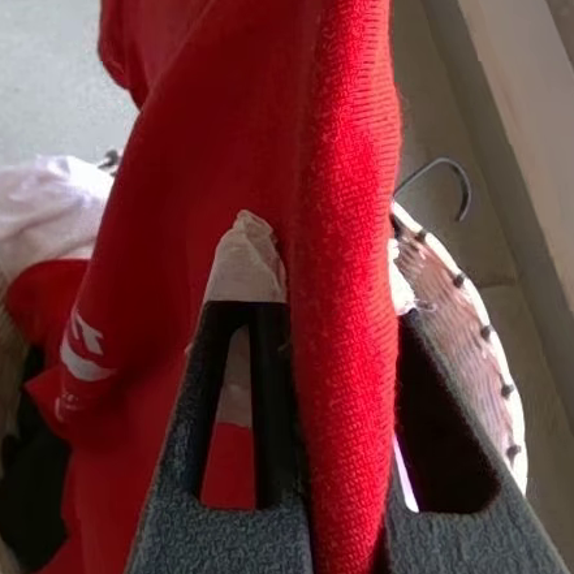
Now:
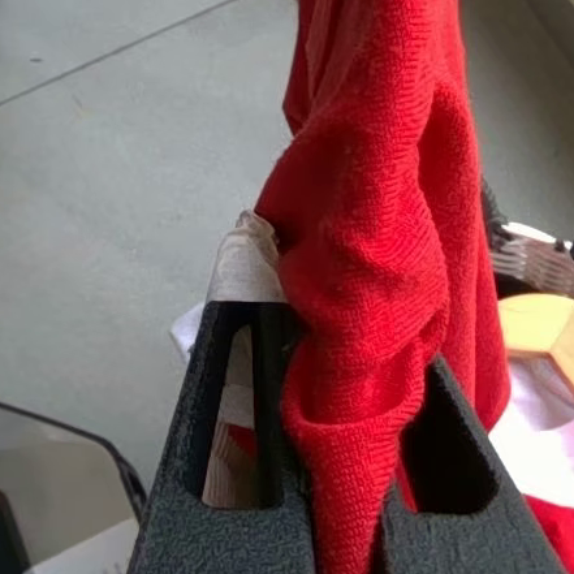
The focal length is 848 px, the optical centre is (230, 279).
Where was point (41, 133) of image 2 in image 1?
out of view
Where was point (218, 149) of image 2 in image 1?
[73, 31]
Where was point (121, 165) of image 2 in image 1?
out of view
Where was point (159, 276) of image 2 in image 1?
out of view
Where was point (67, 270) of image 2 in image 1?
out of view
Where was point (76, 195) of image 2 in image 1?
out of view
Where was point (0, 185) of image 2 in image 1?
out of view
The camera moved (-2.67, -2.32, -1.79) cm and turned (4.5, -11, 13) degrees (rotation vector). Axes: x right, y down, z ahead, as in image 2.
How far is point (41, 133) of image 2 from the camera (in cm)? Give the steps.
In image 1: out of view, so can't triangulate
Depth by eye ~ 109.7 cm
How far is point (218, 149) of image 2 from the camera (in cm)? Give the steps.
In image 1: (73, 31)
Lens distortion: small
Corrected for the turn = (73, 31) rotated by (-4.5, 11, -13) degrees = (196, 128)
Parallax in x = 196 - 218 = -22 px
Pixels from centre = 196 - 230 = -34 px
Depth = (focal length * move right - pixels from centre * move ahead) / parallax = (848 * (-2.67) - (-34) * (-1.79)) / (-22) = (-2264.16 - 60.86) / (-22) = -2325.02 / (-22) = 105.7 cm
